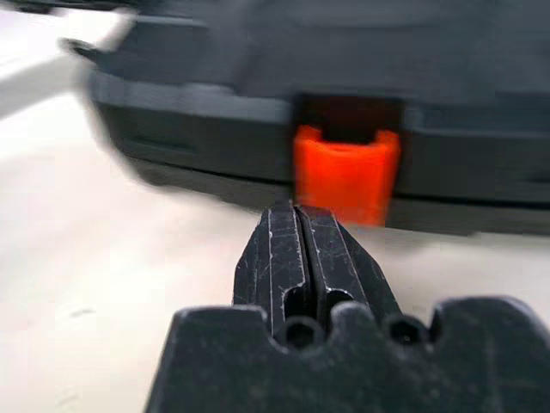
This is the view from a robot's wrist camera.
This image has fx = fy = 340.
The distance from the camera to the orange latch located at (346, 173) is 0.100 meters.
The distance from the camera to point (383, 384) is 0.047 meters.
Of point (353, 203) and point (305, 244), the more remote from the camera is point (353, 203).
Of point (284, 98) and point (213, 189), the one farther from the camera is point (213, 189).
